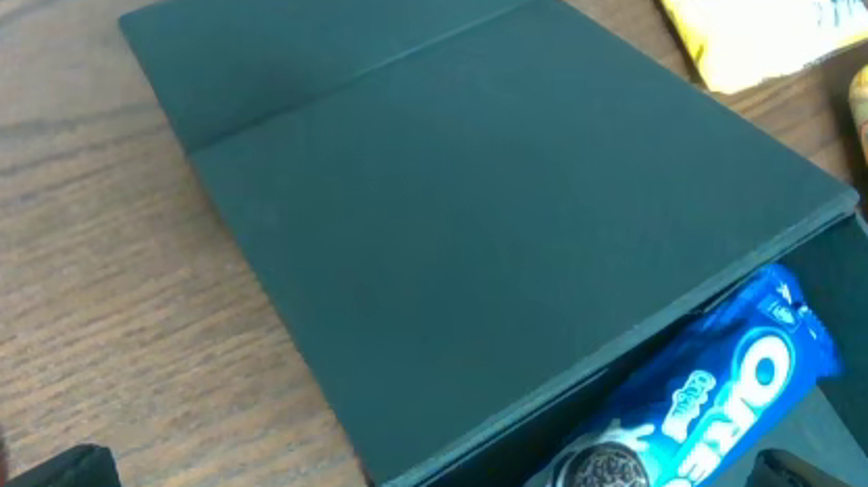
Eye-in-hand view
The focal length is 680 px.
<question>In the camera frame, which vertical direction should the end effector take to reach the yellow packet near x=760, y=1: down or up?</question>
<answer>Up</answer>
<question>In this photo, is the yellow packet near x=760, y=1 on the right or the left side of the gripper?</question>
<answer>Right</answer>
<question>So in this frame, is the gripper off to the left or the right of the lid?</question>
<answer>Left</answer>
<question>Which way along the image's horizontal axis does the blue oreo packet near x=700, y=400 need to go to meet the lid? Reply with left or right.</question>
<answer>Left</answer>
<question>In image coordinates, must the yellow packet near x=760, y=1 move up or down to reach the blue oreo packet near x=700, y=400?</question>
<answer>Down</answer>
<question>Moving forward 0.5 m, would the gripper's fingertips stop short of the yellow packet near x=760, y=1? (yes/no)</question>
<answer>No</answer>
<question>If the blue oreo packet near x=700, y=400 is your reference, is the lid up or down in this image?</question>
<answer>Up</answer>
